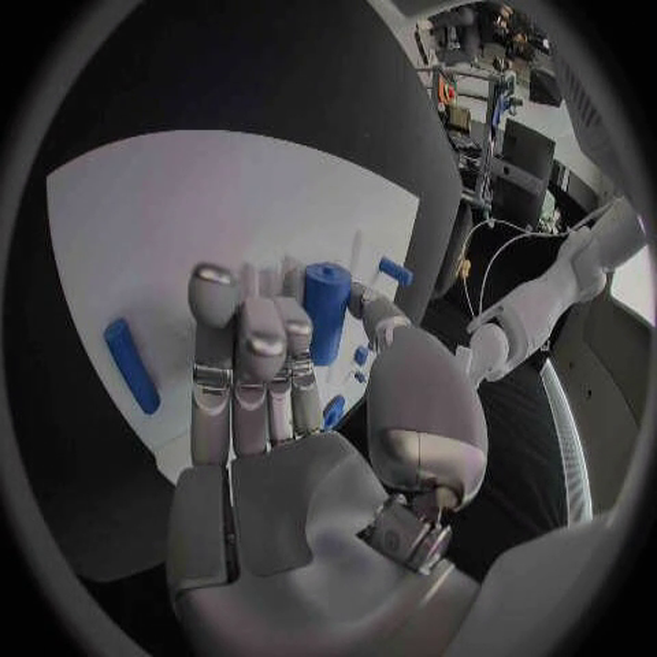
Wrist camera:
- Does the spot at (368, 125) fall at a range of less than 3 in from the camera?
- No.
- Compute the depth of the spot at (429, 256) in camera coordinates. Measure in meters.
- 0.408 m.
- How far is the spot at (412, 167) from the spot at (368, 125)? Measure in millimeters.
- 117 mm.
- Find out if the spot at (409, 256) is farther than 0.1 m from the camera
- Yes.
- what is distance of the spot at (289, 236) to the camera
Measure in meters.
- 0.127 m.
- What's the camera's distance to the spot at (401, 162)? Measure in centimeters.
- 18.3 cm.
